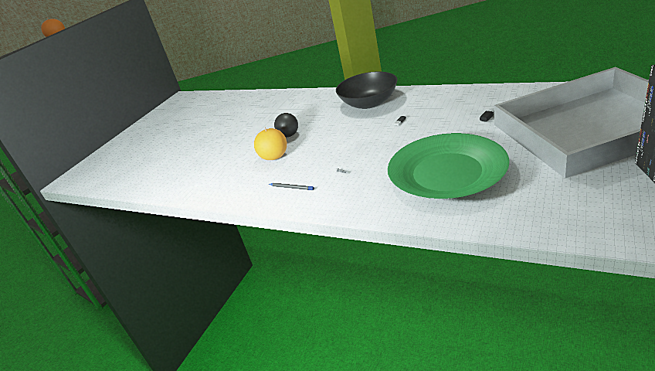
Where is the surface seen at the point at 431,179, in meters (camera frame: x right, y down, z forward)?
(0.187, -0.010, 0.864)

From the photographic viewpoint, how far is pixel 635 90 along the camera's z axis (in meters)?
0.937

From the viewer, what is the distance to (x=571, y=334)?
4.753 feet

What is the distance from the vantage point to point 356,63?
2.854 m

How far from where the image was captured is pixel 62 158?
48.22 inches

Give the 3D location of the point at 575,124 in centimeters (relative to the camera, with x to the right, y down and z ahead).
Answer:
(47.2, -11.5, 91.2)

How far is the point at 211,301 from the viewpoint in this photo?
179.2cm

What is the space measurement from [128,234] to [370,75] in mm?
847

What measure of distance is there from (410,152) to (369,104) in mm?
242

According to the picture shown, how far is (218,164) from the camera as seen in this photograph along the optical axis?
109.4 cm

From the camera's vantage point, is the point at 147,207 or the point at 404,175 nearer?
the point at 404,175

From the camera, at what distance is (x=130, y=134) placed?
4.436 feet

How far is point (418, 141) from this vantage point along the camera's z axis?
0.949m

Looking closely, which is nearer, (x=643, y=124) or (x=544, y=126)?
(x=643, y=124)

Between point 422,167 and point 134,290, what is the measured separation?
101.4 cm

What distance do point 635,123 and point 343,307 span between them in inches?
44.57
